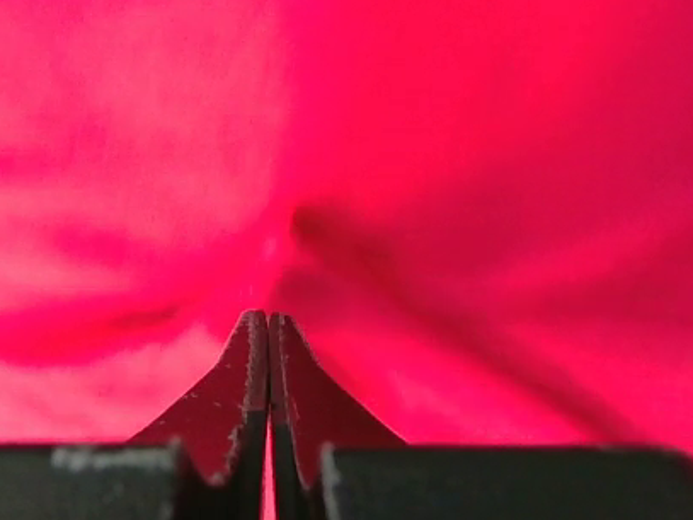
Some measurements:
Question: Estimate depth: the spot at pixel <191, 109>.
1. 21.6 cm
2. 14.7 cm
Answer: 2. 14.7 cm

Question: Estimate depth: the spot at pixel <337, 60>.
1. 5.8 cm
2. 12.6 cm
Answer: 2. 12.6 cm

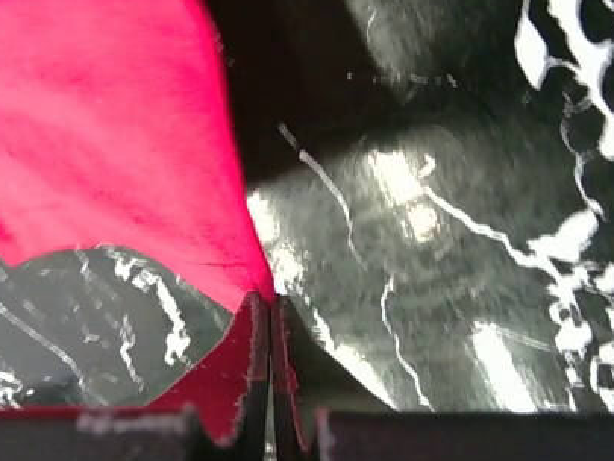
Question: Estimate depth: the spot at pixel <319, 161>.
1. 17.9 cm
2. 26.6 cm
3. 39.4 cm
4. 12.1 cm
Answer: 1. 17.9 cm

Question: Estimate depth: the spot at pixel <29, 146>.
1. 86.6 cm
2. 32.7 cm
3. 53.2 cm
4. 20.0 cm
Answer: 4. 20.0 cm

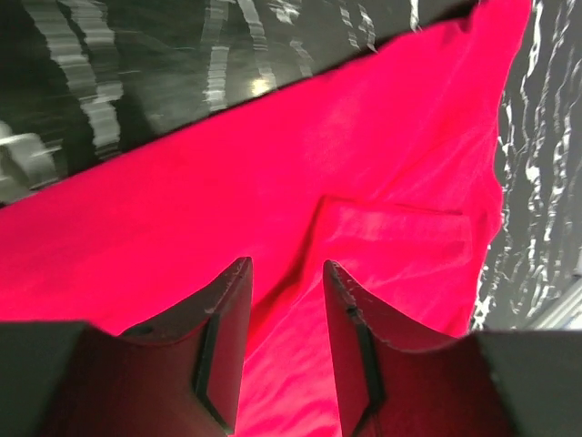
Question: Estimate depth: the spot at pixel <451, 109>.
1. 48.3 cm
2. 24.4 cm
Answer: 2. 24.4 cm

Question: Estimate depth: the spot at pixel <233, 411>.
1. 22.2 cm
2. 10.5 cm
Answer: 2. 10.5 cm

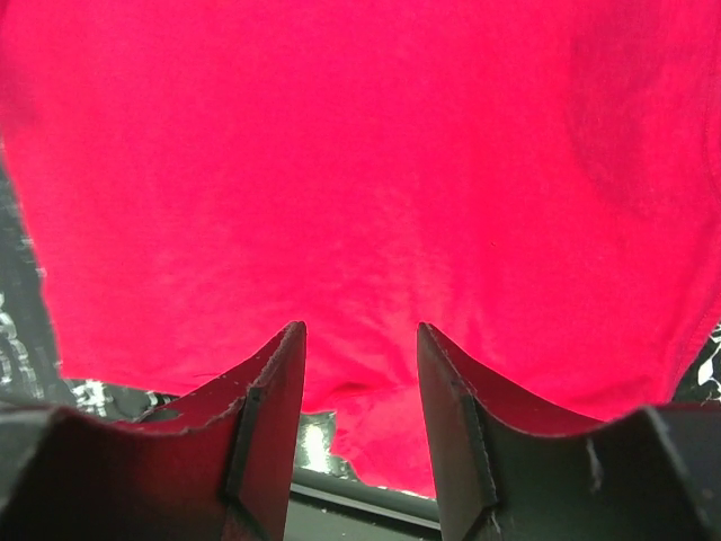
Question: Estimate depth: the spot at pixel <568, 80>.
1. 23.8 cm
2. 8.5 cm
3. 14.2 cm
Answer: 1. 23.8 cm

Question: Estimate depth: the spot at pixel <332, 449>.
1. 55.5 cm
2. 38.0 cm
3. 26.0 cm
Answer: 2. 38.0 cm

